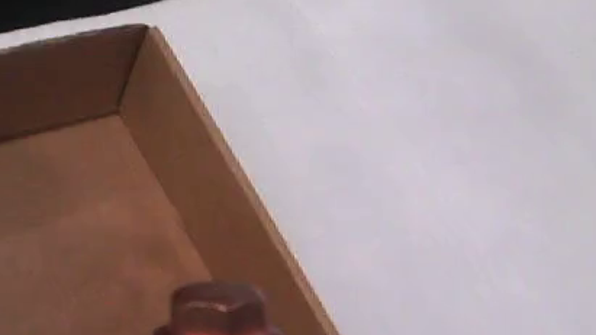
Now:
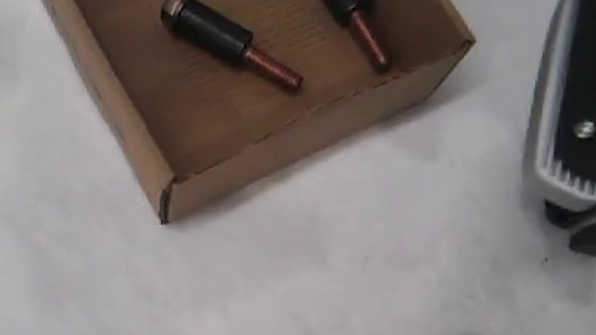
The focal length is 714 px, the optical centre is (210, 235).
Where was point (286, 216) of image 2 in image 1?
out of view
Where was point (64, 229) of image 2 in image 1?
out of view
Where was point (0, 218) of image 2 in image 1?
out of view
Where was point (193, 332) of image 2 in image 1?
out of view
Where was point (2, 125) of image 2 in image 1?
out of view
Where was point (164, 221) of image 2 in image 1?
out of view
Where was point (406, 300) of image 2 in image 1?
out of view
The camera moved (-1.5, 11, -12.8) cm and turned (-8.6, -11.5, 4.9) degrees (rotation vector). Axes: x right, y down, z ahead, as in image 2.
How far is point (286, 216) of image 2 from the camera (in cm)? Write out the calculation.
In image 1: out of view, so can't triangulate
Depth by eye ~ 33.0 cm
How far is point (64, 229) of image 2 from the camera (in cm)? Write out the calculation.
In image 1: out of view, so can't triangulate
Depth by eye ~ 31.8 cm
